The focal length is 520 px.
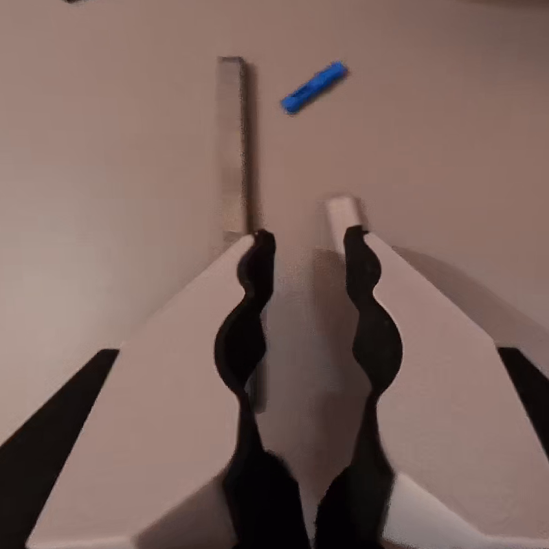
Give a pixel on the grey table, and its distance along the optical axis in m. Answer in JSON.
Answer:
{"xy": [98, 216], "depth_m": 0.185}

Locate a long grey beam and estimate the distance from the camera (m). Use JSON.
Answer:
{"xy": [233, 142], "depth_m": 0.176}

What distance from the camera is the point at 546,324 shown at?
16.3 centimetres

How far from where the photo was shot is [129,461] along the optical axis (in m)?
0.075

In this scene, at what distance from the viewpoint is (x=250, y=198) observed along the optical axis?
0.180 meters

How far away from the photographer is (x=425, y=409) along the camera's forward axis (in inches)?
3.14

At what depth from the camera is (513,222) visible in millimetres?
168

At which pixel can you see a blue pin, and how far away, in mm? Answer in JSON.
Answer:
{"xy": [313, 87], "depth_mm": 176}

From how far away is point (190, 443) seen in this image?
0.077 m

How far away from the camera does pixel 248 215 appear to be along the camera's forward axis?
0.180 metres
